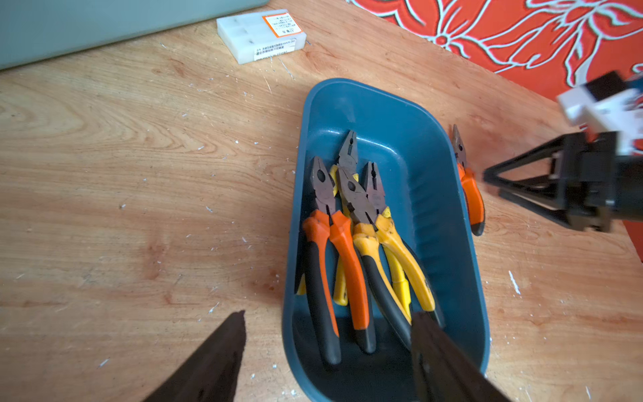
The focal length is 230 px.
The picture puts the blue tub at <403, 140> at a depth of 27 centimetres.
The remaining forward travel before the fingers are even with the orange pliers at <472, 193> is 21 centimetres.
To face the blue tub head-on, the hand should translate 9 centimetres to the right and 2 centimetres up.
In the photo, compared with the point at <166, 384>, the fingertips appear higher.
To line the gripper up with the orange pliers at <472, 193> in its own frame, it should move 20 centimetres to the right and 5 centimetres down.
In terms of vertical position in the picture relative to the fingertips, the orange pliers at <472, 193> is further up.
